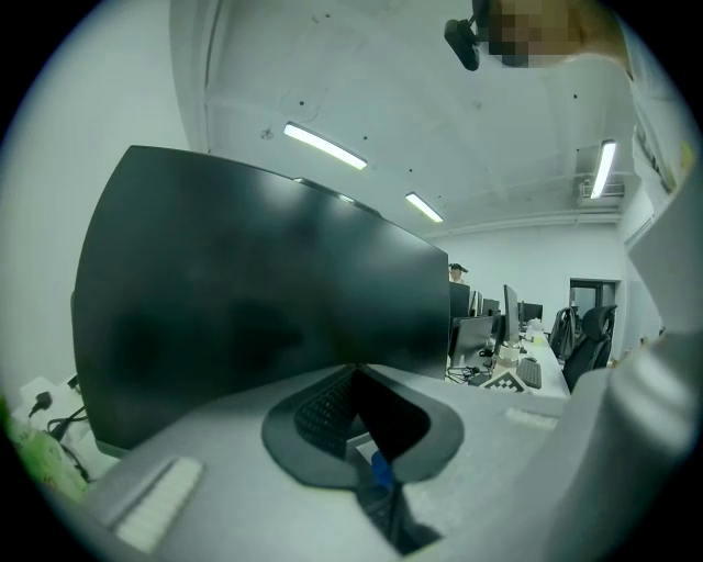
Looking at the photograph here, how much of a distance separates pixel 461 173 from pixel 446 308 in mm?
3367

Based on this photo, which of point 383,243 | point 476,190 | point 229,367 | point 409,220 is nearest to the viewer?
point 229,367

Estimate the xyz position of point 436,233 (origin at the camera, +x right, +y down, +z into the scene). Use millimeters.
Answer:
(2137, -1238, 3847)

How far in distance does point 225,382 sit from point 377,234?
0.244m

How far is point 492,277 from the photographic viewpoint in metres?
2.824

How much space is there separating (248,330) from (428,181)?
144.15 inches

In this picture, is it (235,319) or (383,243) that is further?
(383,243)

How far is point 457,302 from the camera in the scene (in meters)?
0.987

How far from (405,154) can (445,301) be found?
2986mm

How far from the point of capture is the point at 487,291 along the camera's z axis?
9.449 feet

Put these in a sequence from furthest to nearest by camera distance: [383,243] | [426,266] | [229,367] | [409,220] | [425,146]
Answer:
[409,220]
[425,146]
[426,266]
[383,243]
[229,367]

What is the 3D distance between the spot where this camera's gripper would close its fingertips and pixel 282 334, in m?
0.084

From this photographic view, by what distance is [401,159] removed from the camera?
94.34 inches

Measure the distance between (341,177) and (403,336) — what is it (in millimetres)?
3432

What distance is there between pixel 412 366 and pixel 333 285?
0.619 ft

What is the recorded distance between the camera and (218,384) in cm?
11.0

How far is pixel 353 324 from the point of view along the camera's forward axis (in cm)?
19.2

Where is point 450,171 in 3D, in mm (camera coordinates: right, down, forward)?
(1770, -1984, 2393)

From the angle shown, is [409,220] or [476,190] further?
[409,220]

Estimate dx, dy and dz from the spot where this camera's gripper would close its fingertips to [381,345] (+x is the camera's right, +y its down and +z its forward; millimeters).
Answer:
(32, 32, 103)

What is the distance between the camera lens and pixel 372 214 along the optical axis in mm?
225

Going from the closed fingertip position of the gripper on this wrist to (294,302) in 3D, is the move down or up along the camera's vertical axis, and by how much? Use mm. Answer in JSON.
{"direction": "up", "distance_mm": 33}

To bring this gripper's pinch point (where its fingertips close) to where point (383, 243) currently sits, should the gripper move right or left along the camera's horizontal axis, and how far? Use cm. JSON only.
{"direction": "right", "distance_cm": 3.7}

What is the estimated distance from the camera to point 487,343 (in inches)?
42.72

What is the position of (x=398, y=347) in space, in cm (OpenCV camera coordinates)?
(6.8, 9.7, 23.0)

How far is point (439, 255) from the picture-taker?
318mm

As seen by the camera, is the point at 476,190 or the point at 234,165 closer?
the point at 234,165
